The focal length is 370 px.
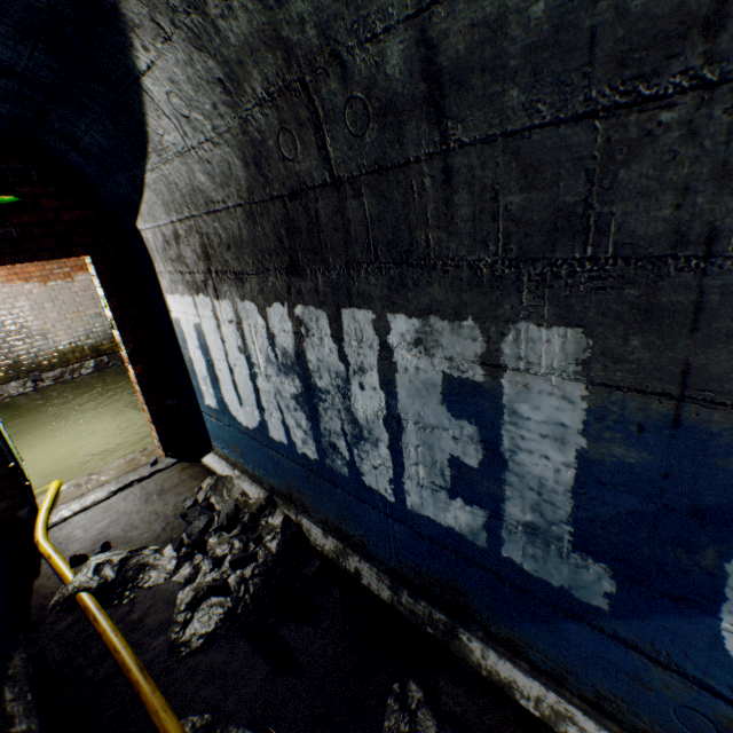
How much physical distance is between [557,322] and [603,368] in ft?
0.58

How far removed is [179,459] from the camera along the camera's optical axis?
388 centimetres

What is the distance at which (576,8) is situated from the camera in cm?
77

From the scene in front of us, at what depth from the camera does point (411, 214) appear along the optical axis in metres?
1.26

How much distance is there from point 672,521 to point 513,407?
20.5 inches

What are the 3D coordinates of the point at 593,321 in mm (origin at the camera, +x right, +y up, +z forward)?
(620, 123, 1000)

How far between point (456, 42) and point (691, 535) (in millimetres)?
1461

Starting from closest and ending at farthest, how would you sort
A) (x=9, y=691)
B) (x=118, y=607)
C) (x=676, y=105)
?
(x=676, y=105) < (x=9, y=691) < (x=118, y=607)

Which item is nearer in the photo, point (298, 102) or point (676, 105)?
point (676, 105)

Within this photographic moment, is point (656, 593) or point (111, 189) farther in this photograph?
point (111, 189)

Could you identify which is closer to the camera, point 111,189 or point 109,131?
point 109,131

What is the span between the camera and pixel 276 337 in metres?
2.14

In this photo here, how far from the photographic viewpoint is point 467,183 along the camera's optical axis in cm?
109

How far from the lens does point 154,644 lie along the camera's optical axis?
2.12 meters

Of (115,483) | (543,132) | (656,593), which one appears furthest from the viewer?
(115,483)

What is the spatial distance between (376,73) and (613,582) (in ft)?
5.89

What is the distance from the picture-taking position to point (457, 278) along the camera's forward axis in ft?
4.04

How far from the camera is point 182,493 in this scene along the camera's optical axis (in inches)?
133

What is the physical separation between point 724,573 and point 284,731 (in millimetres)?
1869

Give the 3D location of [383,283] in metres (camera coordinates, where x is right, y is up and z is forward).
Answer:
(0.07, 0.33, 1.46)

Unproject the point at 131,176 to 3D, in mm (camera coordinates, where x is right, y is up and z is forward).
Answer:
(-1603, 1291, 2496)

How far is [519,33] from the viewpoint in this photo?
2.78 feet

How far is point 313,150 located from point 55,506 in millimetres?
3926
